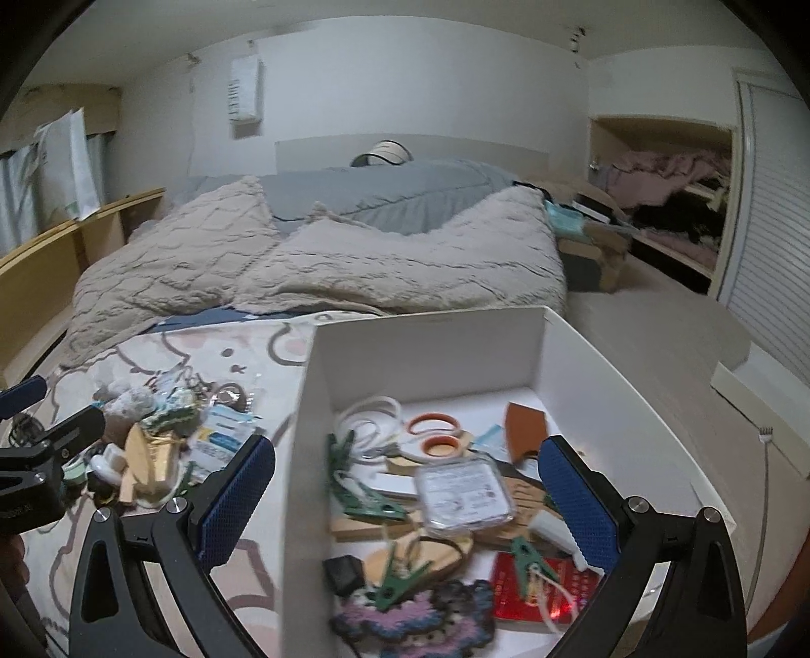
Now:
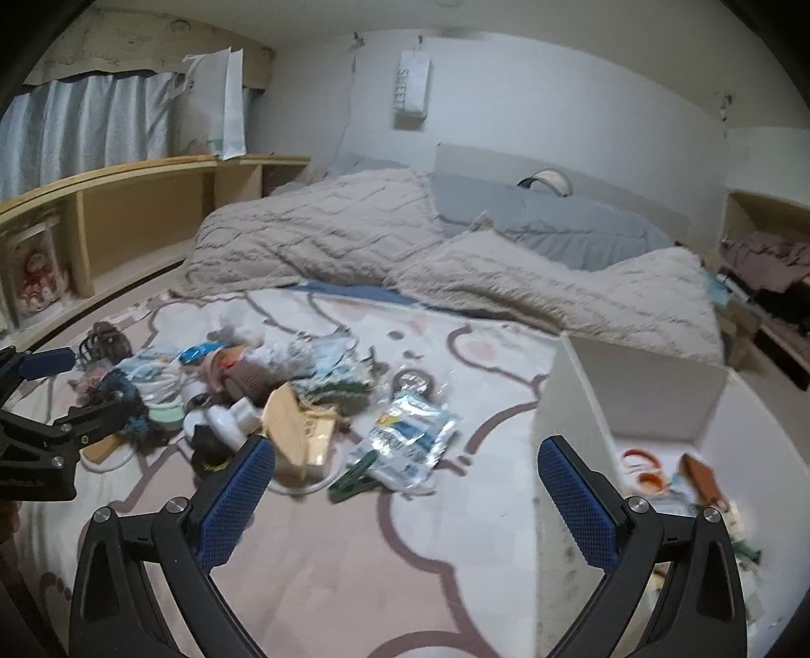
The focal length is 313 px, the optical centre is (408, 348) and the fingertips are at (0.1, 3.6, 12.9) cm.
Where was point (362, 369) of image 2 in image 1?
[188, 395]
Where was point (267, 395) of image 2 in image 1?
[126, 436]
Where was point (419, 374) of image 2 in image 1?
[235, 386]
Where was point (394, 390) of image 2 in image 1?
[214, 406]
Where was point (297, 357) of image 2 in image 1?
[138, 401]
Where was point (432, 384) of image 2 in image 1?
[243, 393]
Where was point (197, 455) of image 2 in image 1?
[95, 496]
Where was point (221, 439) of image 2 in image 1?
[104, 479]
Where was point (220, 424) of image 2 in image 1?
[99, 468]
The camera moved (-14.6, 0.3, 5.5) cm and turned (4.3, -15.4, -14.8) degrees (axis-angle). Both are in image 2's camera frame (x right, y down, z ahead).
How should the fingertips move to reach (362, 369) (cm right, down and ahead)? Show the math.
In image 1: (188, 395)
Lens distortion: too large to triangulate
Estimated depth: about 32.5 cm
Right of the camera = (x - centre x) * depth / focal length = (362 - 408) * 32.5 / 313 = -4.8 cm
Down from the camera = (y - centre y) * depth / focal length = (369 - 348) * 32.5 / 313 = 2.2 cm
From the fingertips = (right, down, depth) - fingertips = (-4.8, 2.2, 32.5) - (0.1, 3.6, 12.9) = (-4.9, -1.4, 19.6) cm
Between the fingers? no
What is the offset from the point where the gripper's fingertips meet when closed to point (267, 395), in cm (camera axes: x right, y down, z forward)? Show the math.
In image 1: (126, 436)
Lens distortion: too large to triangulate
Estimated depth: about 28.3 cm
Right of the camera: about -13.8 cm
Down from the camera: about 4.6 cm
From the fingertips = (right, down, depth) - fingertips = (-13.8, 4.6, 28.3) - (0.1, 3.6, 12.9) = (-13.9, 1.0, 15.4) cm
Between the fingers? no
